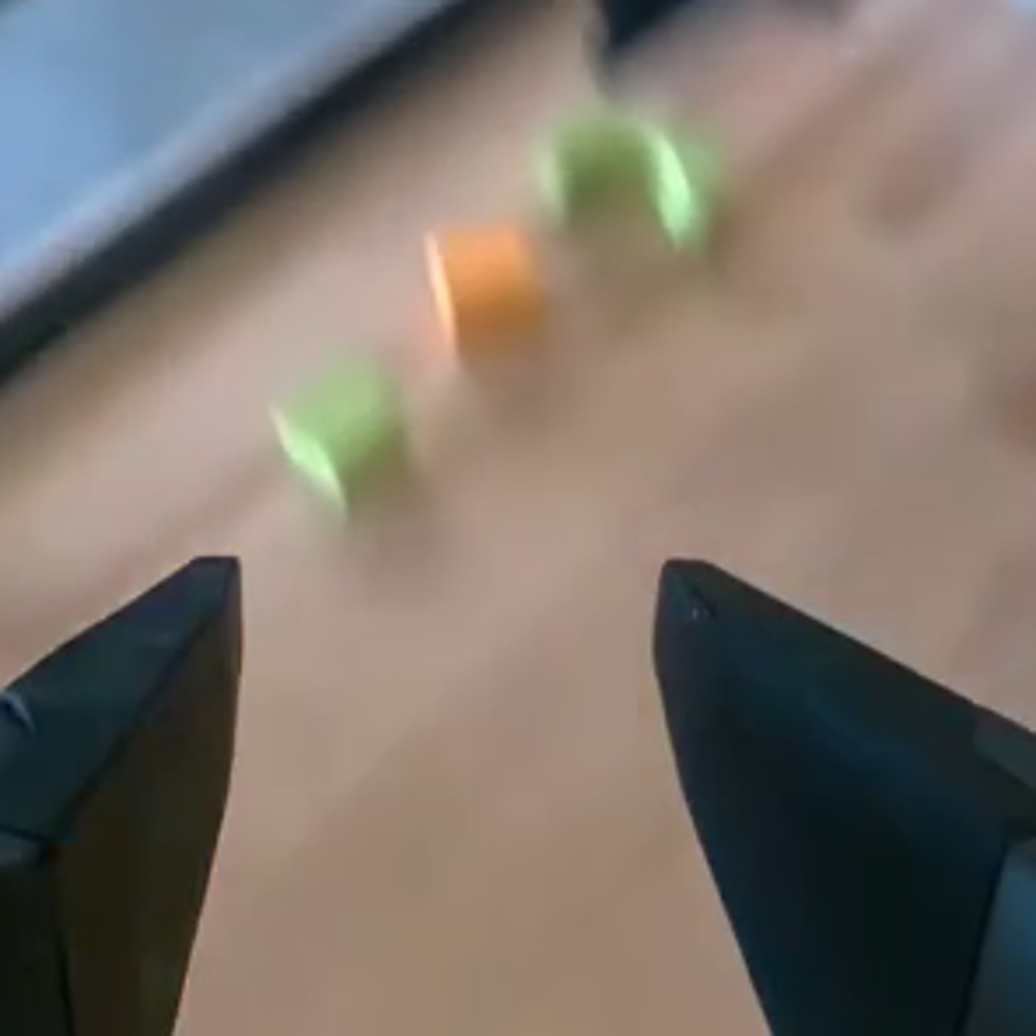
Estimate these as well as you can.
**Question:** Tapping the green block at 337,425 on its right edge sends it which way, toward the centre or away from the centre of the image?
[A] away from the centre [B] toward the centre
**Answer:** A

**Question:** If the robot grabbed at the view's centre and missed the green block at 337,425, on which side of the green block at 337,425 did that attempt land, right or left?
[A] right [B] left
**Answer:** A

